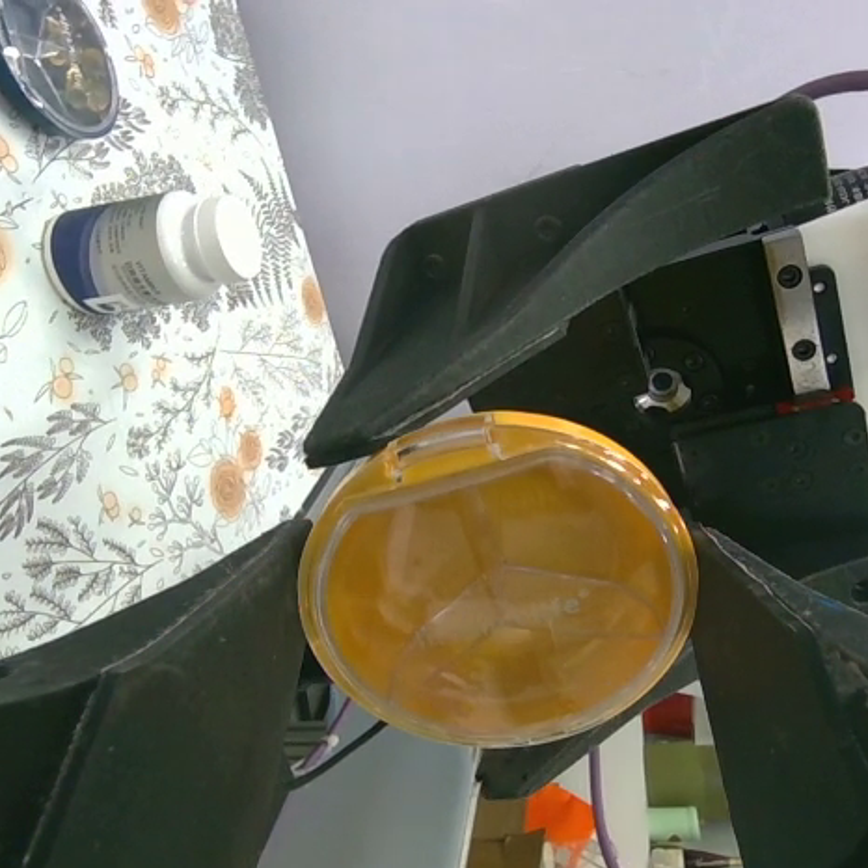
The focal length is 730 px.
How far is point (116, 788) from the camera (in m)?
0.07
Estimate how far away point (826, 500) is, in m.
0.20
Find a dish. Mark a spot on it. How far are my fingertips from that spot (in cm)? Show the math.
Where the fingertips would meet: at (500, 542), depth ~ 14.9 cm
Dish: at (496, 578), depth ~ 13.1 cm
Ahead = object depth - fingertip depth = 13.1 - 14.9 = -1.8 cm
Right of the fingertips ~ -0.1 cm
Down from the fingertips ~ 0.4 cm
Distance = sqrt(ahead**2 + right**2 + down**2) = sqrt((-1.8)**2 + (-0.1)**2 + 0.4**2) = 1.8 cm
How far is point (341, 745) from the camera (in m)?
0.59
